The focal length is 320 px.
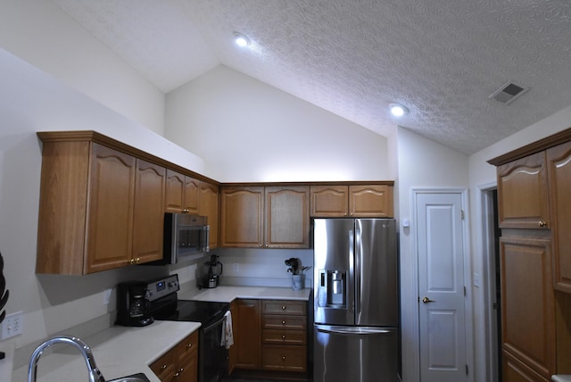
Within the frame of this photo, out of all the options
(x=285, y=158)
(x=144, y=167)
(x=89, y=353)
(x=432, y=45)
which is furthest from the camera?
(x=285, y=158)

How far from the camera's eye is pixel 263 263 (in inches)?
161

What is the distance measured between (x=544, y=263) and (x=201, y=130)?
3809 millimetres

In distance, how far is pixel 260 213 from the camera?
151 inches

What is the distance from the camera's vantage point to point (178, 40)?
3.48 metres

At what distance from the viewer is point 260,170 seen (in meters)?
4.18

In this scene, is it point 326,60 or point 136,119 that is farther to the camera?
point 136,119

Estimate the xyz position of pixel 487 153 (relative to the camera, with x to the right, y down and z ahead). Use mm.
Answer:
(1850, -347, 2947)

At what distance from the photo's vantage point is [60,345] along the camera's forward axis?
2.03 m

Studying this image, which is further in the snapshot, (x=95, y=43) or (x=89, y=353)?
(x=95, y=43)

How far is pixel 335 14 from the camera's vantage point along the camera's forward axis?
2070 millimetres

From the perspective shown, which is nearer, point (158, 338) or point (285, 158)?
point (158, 338)

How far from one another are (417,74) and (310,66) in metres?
1.03

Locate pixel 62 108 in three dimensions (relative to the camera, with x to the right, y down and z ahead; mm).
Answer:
(-1452, -536, 2092)

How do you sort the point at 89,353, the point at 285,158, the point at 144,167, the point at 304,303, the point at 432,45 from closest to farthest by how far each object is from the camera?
the point at 89,353, the point at 432,45, the point at 144,167, the point at 304,303, the point at 285,158

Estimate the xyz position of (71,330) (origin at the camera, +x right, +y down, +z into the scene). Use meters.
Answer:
(-1.39, 0.91, 2.09)

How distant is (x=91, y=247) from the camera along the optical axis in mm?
1853

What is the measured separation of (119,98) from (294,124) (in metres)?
2.02

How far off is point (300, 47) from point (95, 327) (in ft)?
8.75

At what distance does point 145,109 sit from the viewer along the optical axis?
3.86m

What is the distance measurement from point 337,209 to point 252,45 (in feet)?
6.43

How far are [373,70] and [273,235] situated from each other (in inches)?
83.4

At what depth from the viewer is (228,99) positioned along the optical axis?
4305 mm
